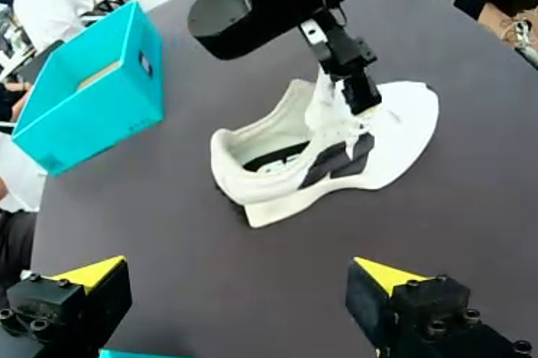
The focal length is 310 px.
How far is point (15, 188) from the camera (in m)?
2.177
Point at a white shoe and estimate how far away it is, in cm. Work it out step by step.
Location: (274, 146)
Endpoints: (308, 83), (342, 188)
Size in the image = √((342 - 308)² + (188 - 83)²) = 110 px
Physical size ≈ 12.2 cm
Depth = focal length · physical size / size in the image = 310 · 12.2 / 110 = 34.4 cm
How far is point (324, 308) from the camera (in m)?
0.277
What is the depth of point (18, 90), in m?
1.780
